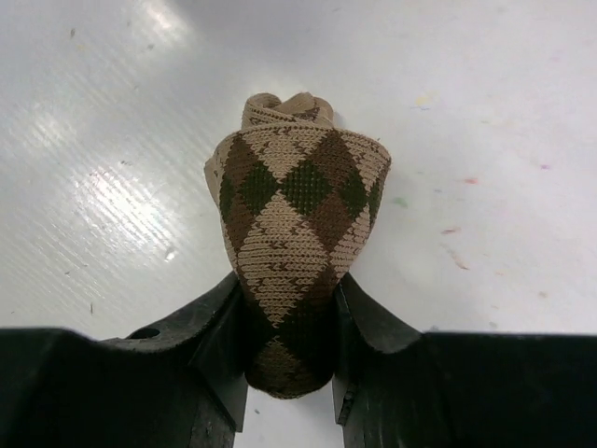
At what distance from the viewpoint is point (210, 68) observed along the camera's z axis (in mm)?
170

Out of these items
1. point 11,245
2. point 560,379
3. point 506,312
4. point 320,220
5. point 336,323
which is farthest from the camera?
point 506,312

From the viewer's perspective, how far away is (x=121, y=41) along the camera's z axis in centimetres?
16.6

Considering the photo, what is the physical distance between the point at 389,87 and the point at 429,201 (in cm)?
6.0

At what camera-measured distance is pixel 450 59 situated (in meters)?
0.182

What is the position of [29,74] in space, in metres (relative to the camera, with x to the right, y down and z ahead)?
(-0.124, -0.066, 0.162)

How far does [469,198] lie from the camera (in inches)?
7.35

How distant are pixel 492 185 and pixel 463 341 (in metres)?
0.176

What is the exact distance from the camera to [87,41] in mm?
164

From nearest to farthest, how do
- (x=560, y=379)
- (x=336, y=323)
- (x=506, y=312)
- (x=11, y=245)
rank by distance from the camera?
(x=560, y=379), (x=336, y=323), (x=11, y=245), (x=506, y=312)

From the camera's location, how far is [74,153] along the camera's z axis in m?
0.166

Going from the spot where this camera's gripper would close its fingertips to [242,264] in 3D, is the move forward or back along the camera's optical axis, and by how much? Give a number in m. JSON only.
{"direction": "back", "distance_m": 0.041}

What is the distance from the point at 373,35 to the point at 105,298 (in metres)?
0.179

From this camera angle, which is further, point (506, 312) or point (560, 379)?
point (506, 312)

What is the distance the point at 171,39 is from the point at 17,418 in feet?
0.574

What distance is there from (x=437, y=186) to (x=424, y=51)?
6.7 cm

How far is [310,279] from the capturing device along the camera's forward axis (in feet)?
0.346

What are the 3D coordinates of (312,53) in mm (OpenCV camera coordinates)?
(3, -81, 175)

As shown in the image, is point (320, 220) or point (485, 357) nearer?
point (485, 357)

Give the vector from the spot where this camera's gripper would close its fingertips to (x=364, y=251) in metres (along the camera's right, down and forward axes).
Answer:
(0.034, -0.004, 0.033)

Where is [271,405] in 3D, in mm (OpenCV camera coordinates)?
(-8, 41, 82)

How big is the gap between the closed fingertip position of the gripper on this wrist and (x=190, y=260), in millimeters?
55

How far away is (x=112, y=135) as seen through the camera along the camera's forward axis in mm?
167

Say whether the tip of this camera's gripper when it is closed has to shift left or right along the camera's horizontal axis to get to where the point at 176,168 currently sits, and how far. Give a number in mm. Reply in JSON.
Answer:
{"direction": "left", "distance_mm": 55}

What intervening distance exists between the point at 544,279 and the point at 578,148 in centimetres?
7.1

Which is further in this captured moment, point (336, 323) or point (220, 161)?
point (220, 161)

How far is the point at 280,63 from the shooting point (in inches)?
6.83
